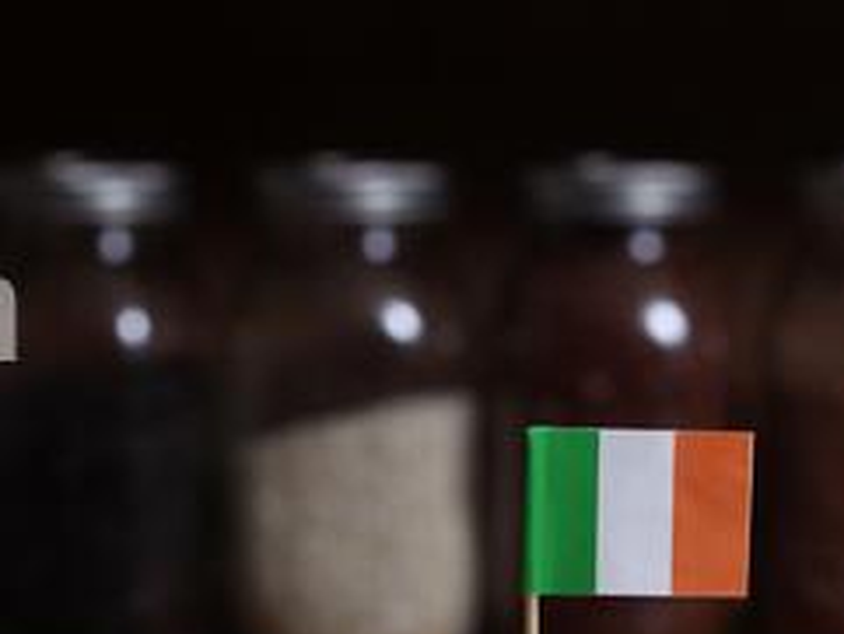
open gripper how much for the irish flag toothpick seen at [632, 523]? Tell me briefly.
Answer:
Around 3.8 centimeters, I'd say.
